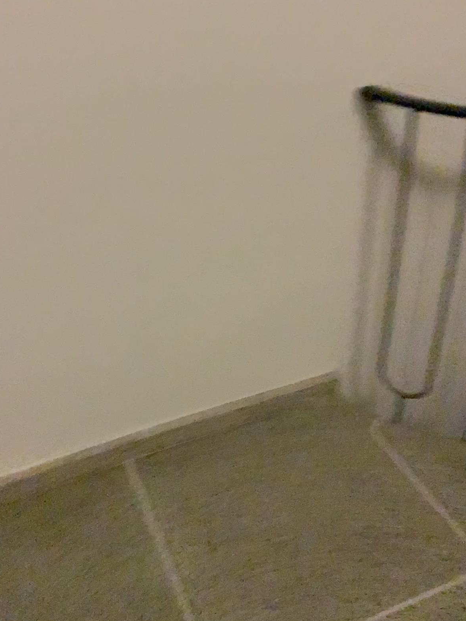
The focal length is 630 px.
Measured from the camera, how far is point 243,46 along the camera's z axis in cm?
136

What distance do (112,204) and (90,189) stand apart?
60 mm

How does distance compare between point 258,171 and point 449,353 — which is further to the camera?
point 449,353

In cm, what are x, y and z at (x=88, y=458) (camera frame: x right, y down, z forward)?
(-40, 41, 175)

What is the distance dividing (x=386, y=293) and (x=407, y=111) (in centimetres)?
55

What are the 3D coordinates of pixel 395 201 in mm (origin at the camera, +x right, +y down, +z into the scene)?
(449, -301, 1761)

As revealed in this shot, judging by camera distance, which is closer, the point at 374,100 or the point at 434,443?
the point at 374,100

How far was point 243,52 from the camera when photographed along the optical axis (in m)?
1.37

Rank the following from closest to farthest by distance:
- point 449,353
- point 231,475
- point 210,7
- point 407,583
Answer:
point 210,7 → point 407,583 → point 231,475 → point 449,353

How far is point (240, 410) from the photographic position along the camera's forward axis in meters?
1.90

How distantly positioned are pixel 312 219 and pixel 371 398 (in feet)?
2.26

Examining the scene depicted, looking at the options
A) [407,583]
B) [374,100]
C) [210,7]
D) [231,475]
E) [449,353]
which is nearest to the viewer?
[210,7]

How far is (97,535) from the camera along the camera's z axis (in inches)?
62.1

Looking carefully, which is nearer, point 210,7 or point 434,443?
point 210,7

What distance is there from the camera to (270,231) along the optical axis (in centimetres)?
163

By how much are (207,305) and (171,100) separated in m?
0.55

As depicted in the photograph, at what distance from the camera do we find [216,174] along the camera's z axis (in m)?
1.49

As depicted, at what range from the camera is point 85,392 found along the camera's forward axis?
166 cm

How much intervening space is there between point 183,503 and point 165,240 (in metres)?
0.68

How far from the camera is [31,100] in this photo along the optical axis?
1.25 metres

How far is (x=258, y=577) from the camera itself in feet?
4.79

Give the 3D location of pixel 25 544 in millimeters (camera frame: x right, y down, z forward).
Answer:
(-514, 580, 1563)

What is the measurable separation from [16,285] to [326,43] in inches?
34.9
